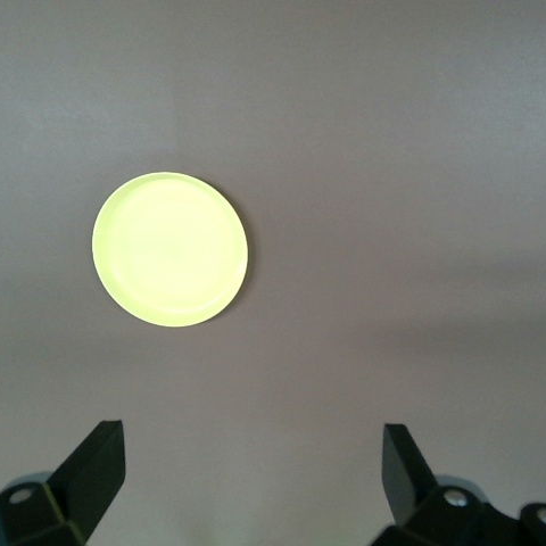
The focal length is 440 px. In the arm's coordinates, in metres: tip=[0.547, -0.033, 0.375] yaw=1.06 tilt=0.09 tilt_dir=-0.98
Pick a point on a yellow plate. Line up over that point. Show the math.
Yellow plate: at (168, 238)
Going straight down, the gripper lands at: (288, 261)
Error right in the picture ≈ -0.143 m
Error up in the picture ≈ 0.031 m
Picture right, in the arm's axes = (cos(yaw), sin(yaw)) = (cos(1.06), sin(1.06)) = (0.489, 0.872)
Picture up, in the arm's axes = (-sin(yaw), cos(yaw)) = (-0.872, 0.489)
Move = error right * picture right + error up * picture up = -0.143 * (0.489, 0.872) + 0.031 * (-0.872, 0.489) = (-0.097, -0.110) m
Goal = tip + move = (0.547, -0.033) + (-0.097, -0.110) = (0.450, -0.143) m
Distance to move = sqrt((-0.097)^2 + (-0.110)^2) = 0.147 m
Lined up before the move (within 0.02 m)? 0.147 >= 0.02, so no
